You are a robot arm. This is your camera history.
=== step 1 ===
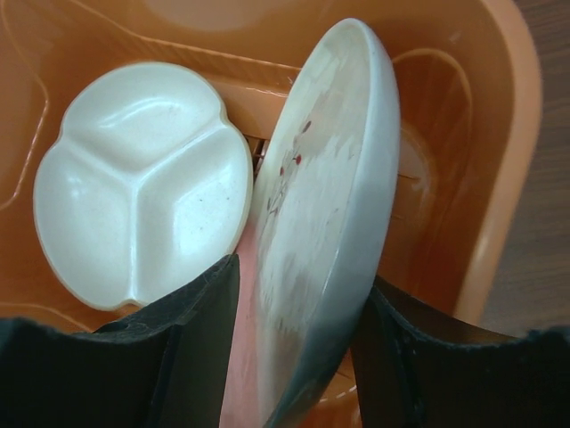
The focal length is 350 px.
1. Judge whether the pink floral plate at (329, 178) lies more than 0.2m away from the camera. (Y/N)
N
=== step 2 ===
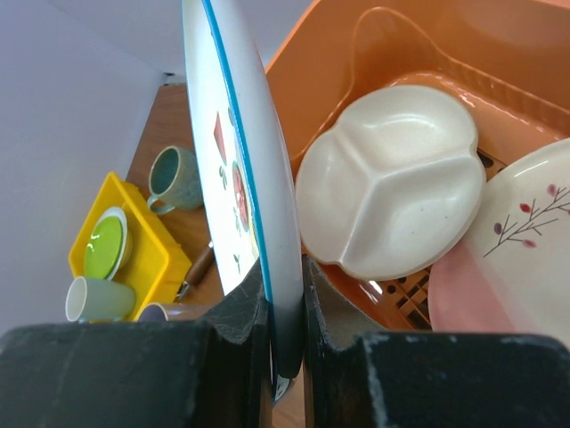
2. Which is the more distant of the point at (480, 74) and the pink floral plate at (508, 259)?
The point at (480, 74)
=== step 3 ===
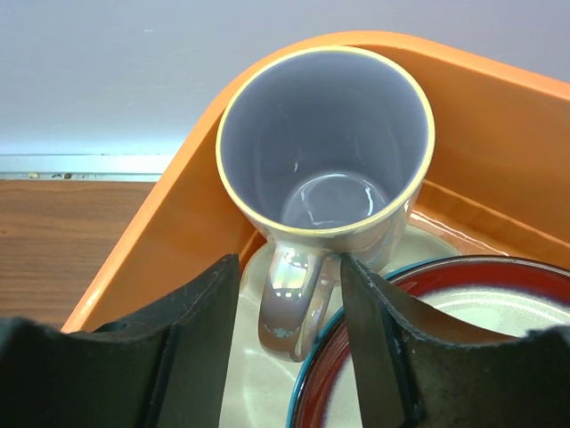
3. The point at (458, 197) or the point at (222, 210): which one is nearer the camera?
The point at (222, 210)
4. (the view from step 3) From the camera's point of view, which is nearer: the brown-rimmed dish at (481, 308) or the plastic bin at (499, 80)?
The plastic bin
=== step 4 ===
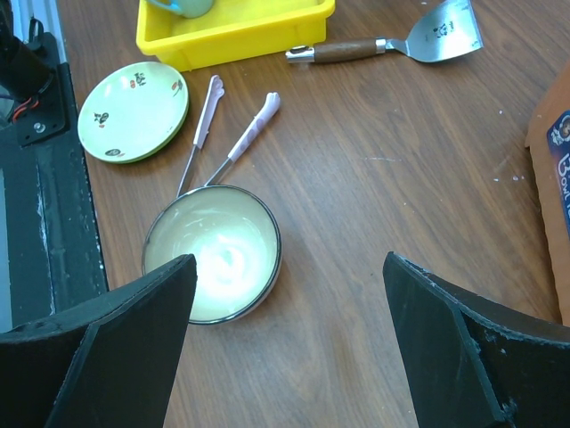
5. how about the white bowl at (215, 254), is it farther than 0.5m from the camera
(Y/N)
N
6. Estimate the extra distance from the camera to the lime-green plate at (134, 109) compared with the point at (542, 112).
0.145m
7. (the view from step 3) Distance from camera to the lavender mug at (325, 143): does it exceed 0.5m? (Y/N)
N
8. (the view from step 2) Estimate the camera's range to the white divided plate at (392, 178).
0.350m
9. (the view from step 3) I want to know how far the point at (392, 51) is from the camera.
0.154m
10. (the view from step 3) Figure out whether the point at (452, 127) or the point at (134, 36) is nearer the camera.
The point at (452, 127)
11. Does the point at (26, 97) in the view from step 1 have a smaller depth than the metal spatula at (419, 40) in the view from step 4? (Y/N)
Y
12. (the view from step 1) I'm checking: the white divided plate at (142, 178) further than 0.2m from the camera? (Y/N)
Y
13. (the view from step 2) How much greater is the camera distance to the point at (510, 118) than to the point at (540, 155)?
0.047m
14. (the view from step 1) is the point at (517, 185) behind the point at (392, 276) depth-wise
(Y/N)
N
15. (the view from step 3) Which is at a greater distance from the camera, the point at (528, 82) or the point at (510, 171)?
The point at (510, 171)
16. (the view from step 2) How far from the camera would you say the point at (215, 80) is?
0.217m
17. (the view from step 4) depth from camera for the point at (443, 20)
0.419m
